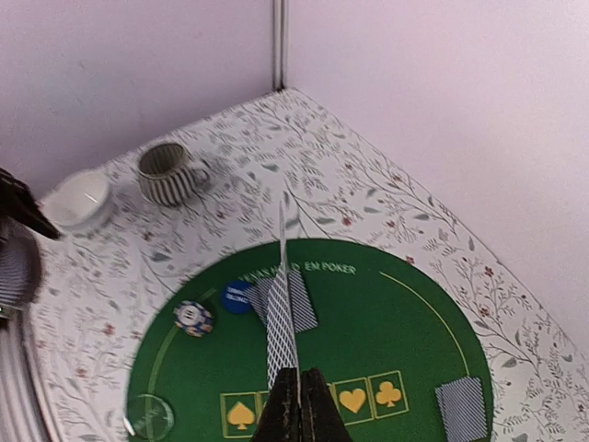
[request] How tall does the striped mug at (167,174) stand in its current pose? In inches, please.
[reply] 3.0 inches
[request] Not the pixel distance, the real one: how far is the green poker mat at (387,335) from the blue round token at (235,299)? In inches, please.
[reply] 8.2 inches
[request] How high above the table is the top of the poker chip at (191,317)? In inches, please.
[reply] 0.9 inches
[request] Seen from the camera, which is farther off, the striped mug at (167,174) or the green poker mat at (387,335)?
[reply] The striped mug
